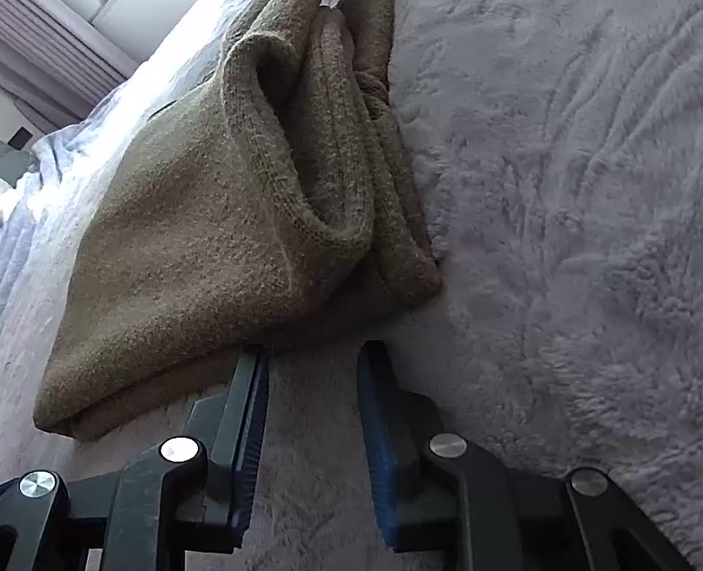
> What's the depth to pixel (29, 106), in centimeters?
198.5 centimeters.
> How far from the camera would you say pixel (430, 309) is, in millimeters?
96 millimeters.
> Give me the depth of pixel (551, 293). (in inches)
2.9 inches.
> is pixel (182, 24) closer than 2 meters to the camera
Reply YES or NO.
YES.
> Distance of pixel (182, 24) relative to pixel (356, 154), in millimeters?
1368 millimeters.
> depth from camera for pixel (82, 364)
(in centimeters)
17.0 centimeters.
